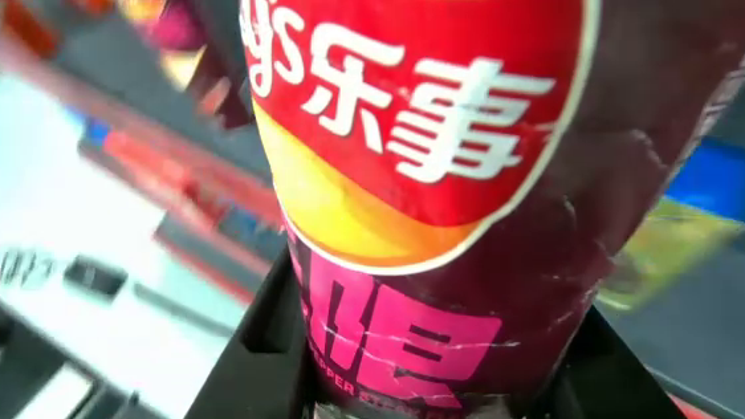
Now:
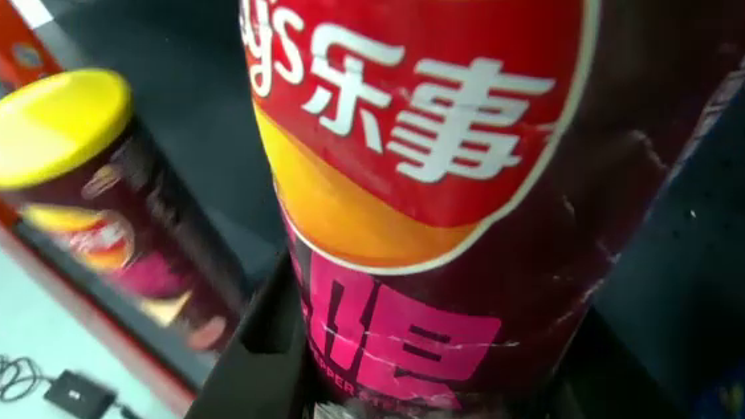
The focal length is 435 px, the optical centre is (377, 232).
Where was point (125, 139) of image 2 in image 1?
out of view
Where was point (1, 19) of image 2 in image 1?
out of view
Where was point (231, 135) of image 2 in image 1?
out of view
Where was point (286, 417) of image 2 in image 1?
on the gripper
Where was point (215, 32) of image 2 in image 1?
out of view
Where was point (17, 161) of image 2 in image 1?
out of view
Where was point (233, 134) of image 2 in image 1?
out of view
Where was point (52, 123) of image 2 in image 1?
out of view
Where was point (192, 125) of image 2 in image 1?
out of view
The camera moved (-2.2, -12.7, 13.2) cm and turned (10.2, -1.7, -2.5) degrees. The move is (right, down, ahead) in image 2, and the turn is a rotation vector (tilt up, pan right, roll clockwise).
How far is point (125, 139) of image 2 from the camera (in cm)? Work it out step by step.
Same point in image 1: out of view, so can't triangulate
Depth ≈ 16.4 cm
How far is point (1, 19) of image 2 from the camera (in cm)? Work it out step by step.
Same point in image 1: out of view, so can't triangulate
Depth ≈ 35.1 cm
